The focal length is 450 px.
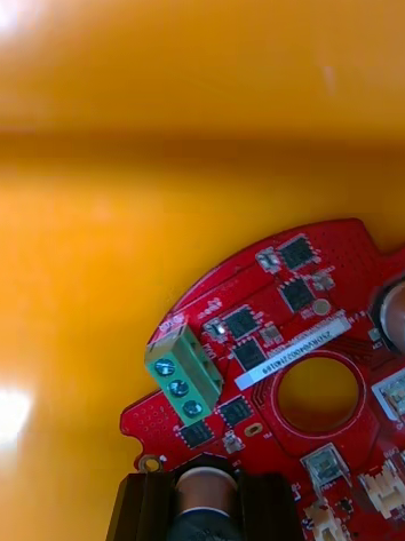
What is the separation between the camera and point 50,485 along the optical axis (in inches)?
4.84

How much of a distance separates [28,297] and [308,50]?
0.08 metres

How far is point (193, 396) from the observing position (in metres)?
0.09

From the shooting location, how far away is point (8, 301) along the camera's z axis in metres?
0.10

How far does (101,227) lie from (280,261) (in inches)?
1.64

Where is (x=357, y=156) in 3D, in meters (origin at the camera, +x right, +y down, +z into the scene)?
(0.034, -0.025, 0.098)

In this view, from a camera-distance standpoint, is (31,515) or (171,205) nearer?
(171,205)

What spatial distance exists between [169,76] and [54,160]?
0.099ft

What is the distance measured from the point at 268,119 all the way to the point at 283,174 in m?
0.01

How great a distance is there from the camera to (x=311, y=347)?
101mm

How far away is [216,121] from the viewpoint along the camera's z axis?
9.5cm

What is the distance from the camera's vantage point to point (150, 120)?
0.309 feet

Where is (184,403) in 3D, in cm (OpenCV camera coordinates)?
(-0.4, 2.8, 9.4)

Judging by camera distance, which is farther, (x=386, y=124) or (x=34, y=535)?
(x=34, y=535)

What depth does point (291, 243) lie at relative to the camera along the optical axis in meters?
0.10

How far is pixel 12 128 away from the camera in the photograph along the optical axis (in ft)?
0.31

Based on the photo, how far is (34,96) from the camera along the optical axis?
0.09 m

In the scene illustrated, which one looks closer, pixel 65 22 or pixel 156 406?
pixel 65 22

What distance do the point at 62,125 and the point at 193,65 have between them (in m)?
0.03

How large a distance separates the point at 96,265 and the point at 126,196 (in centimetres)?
1.8

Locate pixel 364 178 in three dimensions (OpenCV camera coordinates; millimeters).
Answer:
(36, -20, 99)
